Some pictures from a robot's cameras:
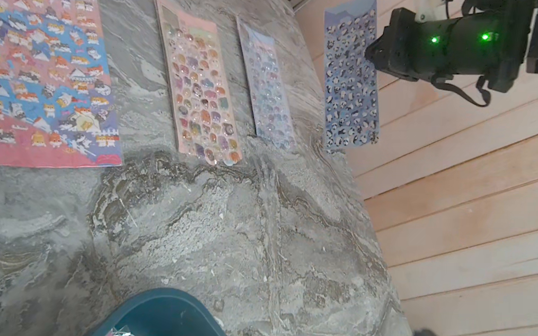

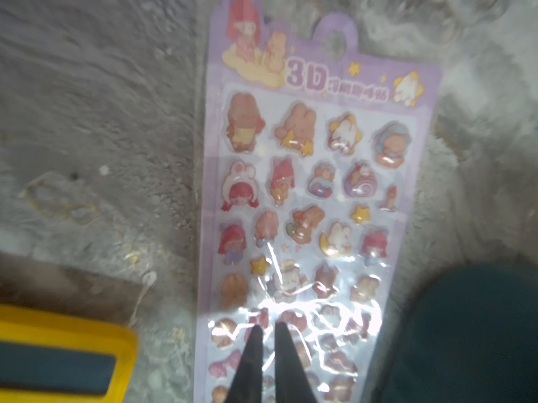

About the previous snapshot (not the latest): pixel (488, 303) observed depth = 63.2cm
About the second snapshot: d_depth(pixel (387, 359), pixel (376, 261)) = 2.2cm
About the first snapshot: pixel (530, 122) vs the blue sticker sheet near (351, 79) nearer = the blue sticker sheet near (351, 79)
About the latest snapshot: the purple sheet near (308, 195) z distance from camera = 10.1cm
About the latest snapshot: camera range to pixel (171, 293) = 9.7cm
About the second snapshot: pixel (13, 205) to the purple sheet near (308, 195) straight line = 10.7cm
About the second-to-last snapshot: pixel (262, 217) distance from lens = 43.9cm
